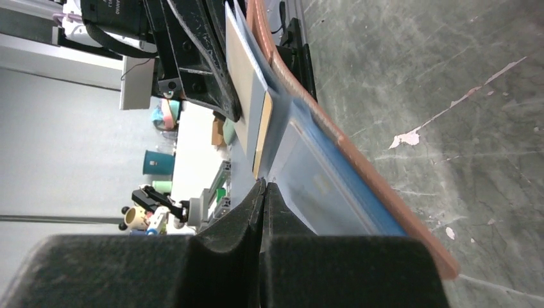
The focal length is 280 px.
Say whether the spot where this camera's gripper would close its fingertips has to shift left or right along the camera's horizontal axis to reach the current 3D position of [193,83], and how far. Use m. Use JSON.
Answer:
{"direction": "left", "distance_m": 0.058}

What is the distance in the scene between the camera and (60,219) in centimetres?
240.1

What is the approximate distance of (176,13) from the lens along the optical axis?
0.565 ft

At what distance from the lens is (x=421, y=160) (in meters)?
0.22

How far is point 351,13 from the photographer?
1.134 ft

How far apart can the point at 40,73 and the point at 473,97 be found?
362.1 cm

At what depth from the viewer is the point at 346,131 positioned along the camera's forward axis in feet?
1.07

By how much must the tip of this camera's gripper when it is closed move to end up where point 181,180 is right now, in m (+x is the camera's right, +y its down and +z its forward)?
(-0.900, 0.245, 2.478)

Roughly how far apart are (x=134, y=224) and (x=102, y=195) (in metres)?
0.51

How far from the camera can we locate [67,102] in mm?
2788

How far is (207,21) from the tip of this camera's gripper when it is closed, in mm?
110

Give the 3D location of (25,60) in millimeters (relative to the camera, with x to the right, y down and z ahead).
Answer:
(-2433, -889, 2663)

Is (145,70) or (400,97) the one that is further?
(145,70)

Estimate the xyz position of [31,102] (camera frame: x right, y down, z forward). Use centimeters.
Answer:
(-238.4, -48.9, 267.5)

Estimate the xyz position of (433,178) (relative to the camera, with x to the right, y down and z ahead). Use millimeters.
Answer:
(118, 19, 209)

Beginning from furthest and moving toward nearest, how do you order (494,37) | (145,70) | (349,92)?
(145,70), (349,92), (494,37)

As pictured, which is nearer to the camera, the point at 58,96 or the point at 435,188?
the point at 435,188

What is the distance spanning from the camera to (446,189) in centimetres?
19.8

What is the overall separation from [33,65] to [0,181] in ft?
3.78

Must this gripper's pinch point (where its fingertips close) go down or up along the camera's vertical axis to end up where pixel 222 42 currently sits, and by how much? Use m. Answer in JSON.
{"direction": "up", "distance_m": 0.085}

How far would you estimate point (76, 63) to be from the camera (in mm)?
2789

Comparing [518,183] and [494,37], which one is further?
[494,37]

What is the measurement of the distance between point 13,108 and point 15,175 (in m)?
0.67

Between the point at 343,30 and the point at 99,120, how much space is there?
10.270 feet

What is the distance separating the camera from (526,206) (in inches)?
6.02

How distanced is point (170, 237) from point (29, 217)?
3.15 metres

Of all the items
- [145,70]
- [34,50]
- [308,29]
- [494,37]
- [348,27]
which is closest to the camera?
[494,37]
